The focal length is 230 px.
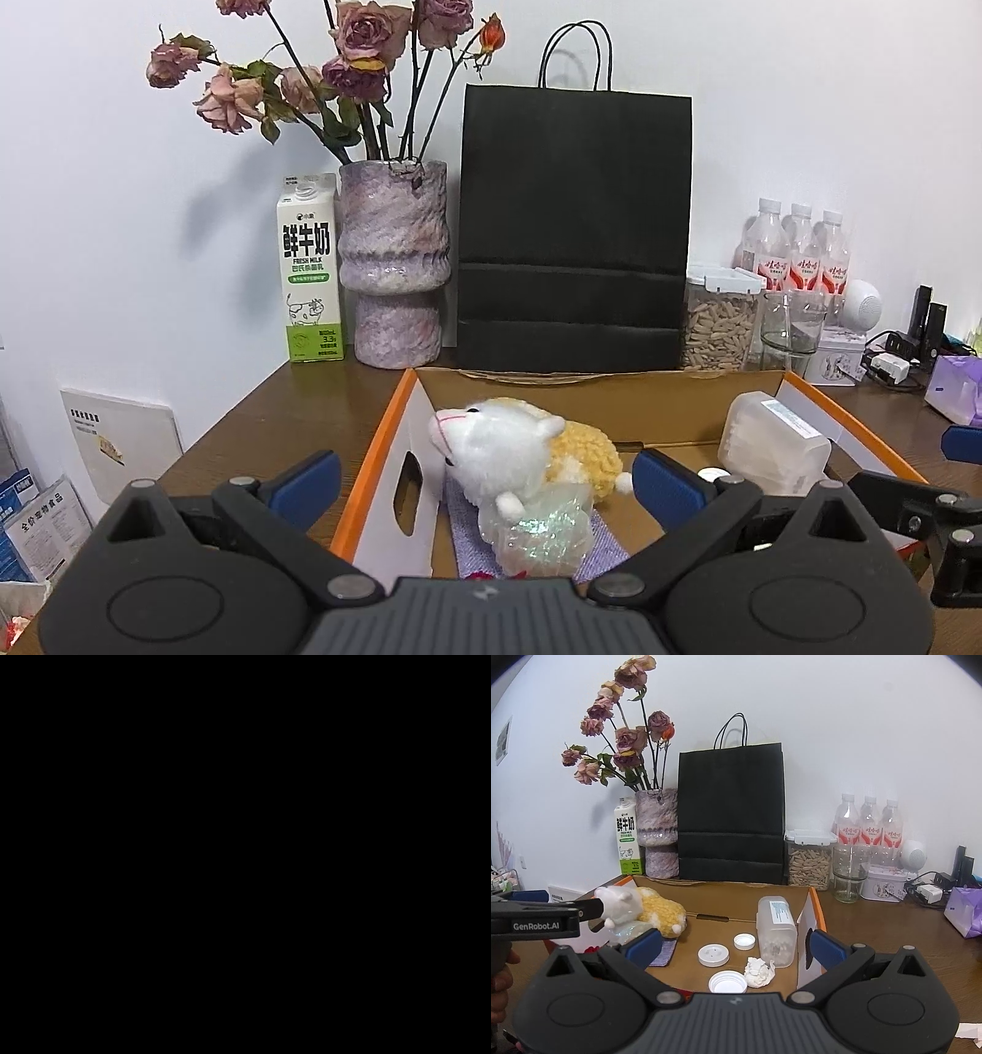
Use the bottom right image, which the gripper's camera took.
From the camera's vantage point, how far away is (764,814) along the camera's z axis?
47.5 cm

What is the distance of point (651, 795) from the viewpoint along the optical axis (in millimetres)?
517

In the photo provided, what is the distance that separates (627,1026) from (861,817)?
592mm

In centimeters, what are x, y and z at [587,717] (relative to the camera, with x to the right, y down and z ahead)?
(-40.3, -42.6, 39.9)

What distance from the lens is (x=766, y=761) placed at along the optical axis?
437 millimetres

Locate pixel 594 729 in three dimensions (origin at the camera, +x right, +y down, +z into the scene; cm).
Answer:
(-37.6, -38.9, 41.7)

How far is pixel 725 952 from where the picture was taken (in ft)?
0.96

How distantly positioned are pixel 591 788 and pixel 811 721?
2.626 ft

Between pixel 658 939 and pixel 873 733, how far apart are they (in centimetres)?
65.7

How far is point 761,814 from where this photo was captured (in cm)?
47.7

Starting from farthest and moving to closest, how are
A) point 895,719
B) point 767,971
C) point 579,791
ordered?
1. point 579,791
2. point 895,719
3. point 767,971

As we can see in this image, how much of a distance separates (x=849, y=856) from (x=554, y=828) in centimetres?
122.2

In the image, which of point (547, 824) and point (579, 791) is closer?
point (579, 791)

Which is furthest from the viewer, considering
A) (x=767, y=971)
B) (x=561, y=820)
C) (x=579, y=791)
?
(x=561, y=820)

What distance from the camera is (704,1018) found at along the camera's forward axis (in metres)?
0.05

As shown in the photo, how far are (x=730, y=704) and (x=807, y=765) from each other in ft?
0.91

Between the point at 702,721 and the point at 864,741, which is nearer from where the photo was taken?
the point at 864,741

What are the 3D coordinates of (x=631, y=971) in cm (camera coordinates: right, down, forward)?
(-3.6, 3.2, 6.8)

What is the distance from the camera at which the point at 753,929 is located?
36.3 centimetres

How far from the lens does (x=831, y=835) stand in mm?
501

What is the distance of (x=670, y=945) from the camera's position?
12.32 inches

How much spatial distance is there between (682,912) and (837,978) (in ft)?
0.93

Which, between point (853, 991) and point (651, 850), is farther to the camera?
point (651, 850)
